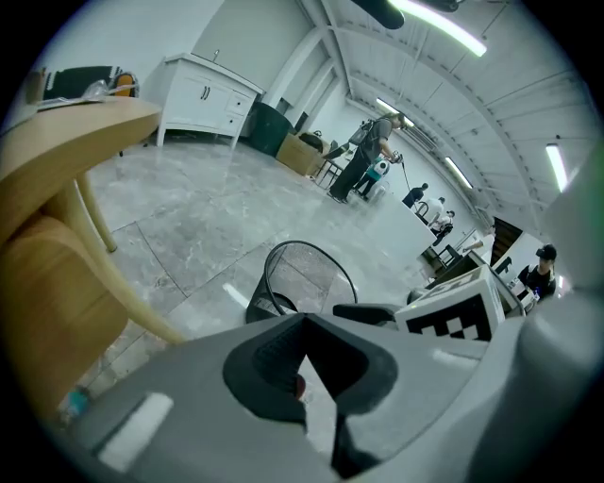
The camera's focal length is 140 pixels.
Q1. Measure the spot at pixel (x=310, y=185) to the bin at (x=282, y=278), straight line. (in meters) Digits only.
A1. 1.777

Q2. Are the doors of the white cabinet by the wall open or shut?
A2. The cabinet doors are shut.

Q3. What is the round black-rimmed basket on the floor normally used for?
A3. It is normally used for holding waste paper and other rubbish.

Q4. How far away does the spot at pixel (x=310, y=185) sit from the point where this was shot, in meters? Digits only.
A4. 1.938

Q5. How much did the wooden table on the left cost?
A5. Can't tell from the photo.

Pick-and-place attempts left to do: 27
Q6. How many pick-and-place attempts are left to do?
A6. There are 27 pick-and-place attempts left to do.

